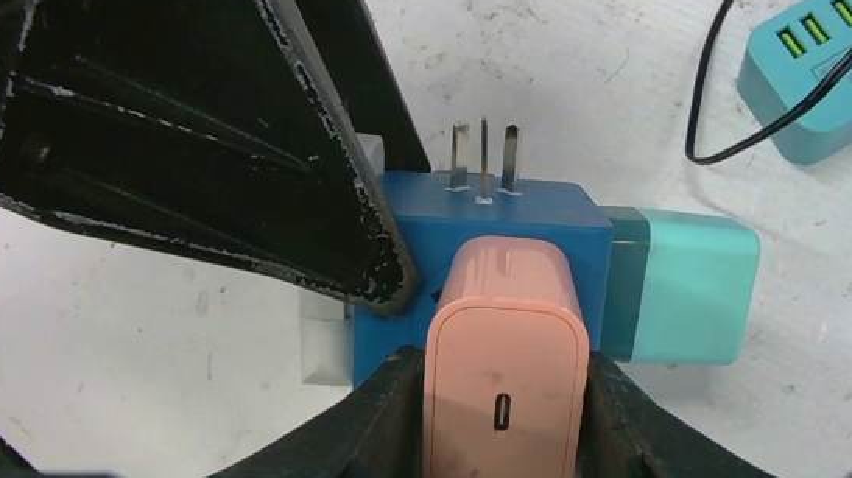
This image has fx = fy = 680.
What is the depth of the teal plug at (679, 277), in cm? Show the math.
Actual span ≈ 4.1 cm
Edge pixels: (676, 364), (682, 214)
Span in the image = √((682 − 676)² + (364 − 214)²) = 150 px
Distance = focal length × actual span ÷ span in the image = 680 × 4.1 ÷ 150 = 18.6 cm
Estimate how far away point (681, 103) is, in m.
0.278
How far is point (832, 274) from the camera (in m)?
0.252
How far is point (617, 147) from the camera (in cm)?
28.1
